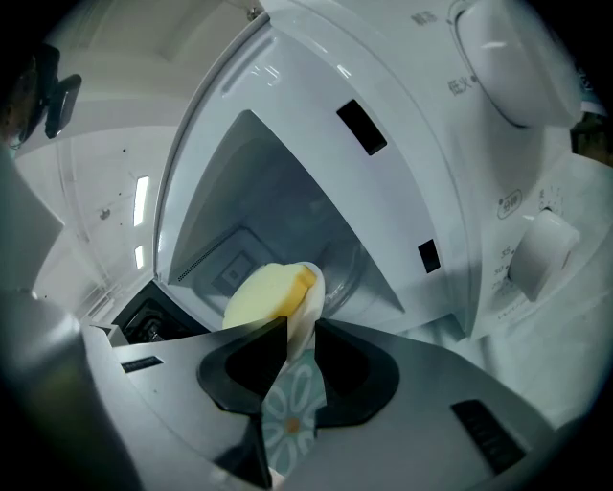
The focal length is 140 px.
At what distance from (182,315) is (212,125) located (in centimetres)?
28.3

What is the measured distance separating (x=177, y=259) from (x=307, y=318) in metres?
0.188

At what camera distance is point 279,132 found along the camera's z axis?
0.183ft

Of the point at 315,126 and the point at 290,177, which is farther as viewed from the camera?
the point at 290,177

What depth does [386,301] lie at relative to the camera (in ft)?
0.391

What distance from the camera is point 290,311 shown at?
117 millimetres

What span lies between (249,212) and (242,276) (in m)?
0.171

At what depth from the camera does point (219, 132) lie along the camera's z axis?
0.059 meters

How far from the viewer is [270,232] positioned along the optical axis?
404mm

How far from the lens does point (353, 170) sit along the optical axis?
0.058 m

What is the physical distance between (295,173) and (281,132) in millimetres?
267

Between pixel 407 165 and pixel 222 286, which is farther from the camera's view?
pixel 222 286

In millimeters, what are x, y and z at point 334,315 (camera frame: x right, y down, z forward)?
(34, 79, 154)

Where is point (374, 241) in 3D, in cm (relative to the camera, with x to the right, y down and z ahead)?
(3.8, -0.3, 7.5)

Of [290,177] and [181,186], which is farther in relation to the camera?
[290,177]

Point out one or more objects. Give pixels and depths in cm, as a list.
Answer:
- open microwave (279, 191): 33.0 cm

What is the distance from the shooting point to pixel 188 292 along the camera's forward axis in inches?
8.26

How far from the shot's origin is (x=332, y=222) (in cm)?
35.1
